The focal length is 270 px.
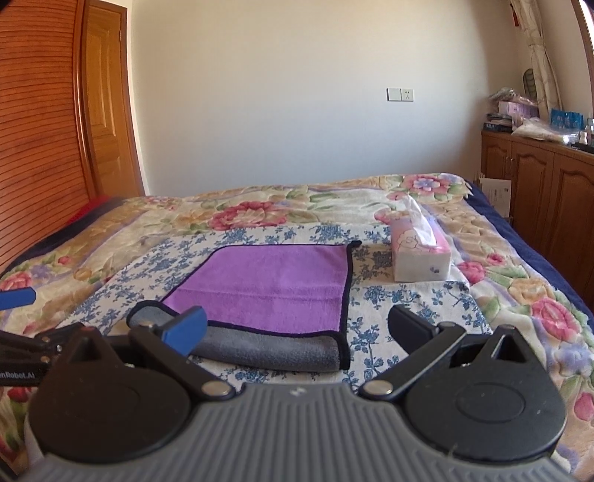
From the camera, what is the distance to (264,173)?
1810 mm

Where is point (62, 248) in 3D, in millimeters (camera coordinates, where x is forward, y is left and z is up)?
(627, 740, -17)

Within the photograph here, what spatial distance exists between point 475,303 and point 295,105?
63.29 inches

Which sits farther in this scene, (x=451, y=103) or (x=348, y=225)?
(x=451, y=103)

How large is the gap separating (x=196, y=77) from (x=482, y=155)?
203.0 centimetres

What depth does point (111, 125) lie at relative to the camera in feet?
4.908

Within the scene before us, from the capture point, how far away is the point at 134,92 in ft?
5.349

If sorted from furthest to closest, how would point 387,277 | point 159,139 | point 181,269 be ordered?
point 159,139 > point 181,269 > point 387,277

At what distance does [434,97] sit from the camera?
1422mm

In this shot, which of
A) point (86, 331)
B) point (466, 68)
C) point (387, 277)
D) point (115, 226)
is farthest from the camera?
point (466, 68)

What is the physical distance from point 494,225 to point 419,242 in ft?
1.317

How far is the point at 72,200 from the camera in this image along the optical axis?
81.6cm

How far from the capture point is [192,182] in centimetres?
190.7

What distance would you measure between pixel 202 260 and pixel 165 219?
46.4cm

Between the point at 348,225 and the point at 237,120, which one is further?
the point at 237,120

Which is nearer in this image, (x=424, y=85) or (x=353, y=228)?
(x=353, y=228)

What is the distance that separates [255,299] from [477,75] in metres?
1.947

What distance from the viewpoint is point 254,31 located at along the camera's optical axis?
4.553 feet

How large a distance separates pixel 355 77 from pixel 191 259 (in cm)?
151.2

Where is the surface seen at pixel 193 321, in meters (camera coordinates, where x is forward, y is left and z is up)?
(0.109, 0.045, -0.034)

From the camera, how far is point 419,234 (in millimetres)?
383

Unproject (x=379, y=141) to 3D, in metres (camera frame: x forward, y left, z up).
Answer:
(1.614, -0.515, 0.644)

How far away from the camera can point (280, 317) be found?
1.162ft
